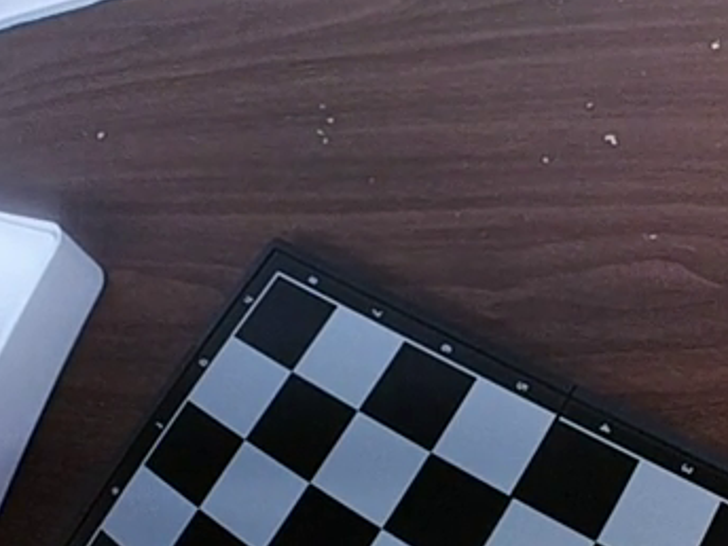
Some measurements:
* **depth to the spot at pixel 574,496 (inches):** 9
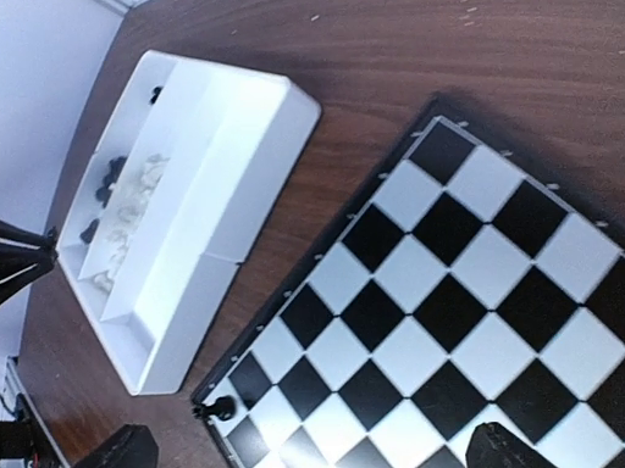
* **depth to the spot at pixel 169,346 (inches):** 12
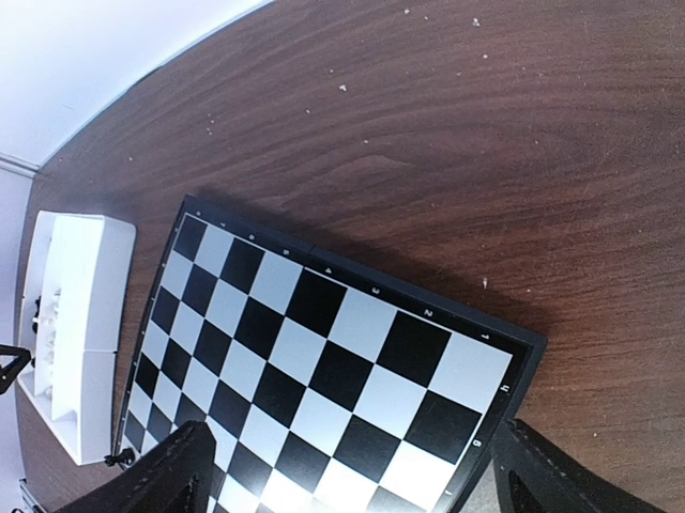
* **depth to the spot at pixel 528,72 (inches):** 8
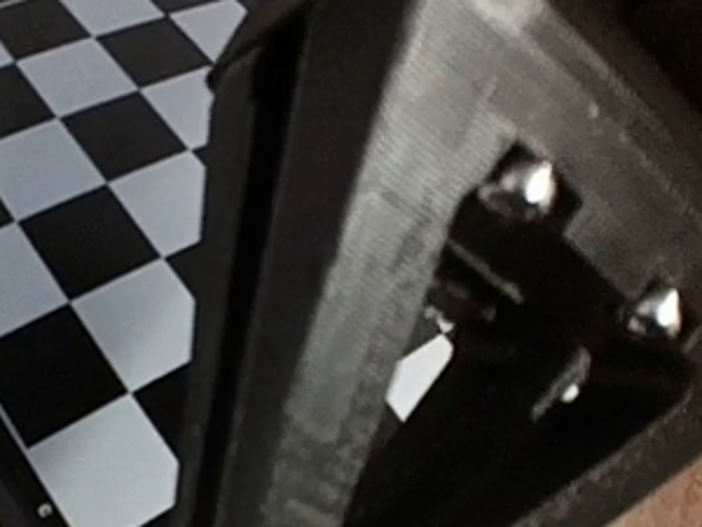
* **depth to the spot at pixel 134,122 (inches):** 10
